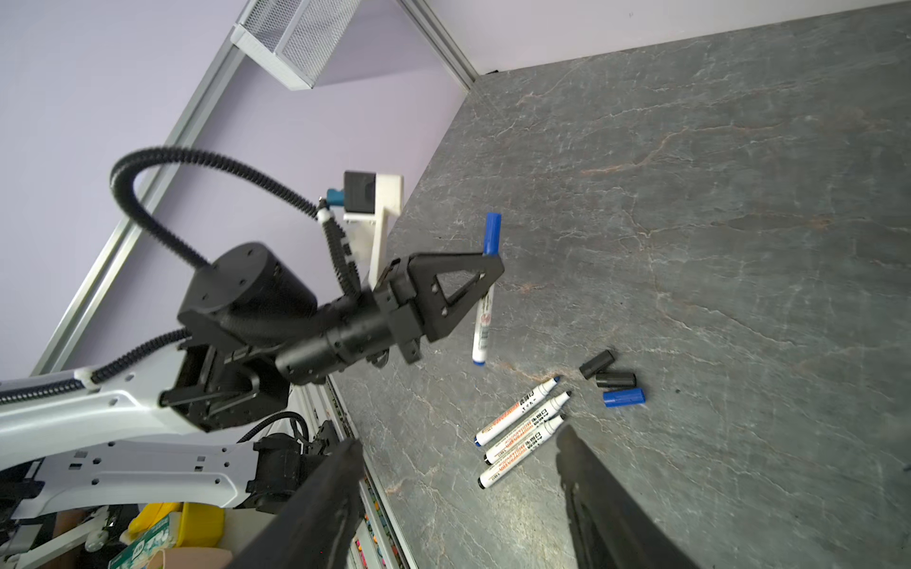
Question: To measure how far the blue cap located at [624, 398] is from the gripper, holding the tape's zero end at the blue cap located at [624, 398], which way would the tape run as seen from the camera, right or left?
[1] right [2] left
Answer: [2] left

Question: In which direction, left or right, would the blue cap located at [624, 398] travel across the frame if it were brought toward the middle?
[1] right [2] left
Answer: [2] left

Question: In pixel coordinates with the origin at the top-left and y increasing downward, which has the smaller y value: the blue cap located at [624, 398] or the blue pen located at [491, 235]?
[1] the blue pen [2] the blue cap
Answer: [1] the blue pen

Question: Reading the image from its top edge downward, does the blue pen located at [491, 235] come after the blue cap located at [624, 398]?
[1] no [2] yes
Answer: [1] no

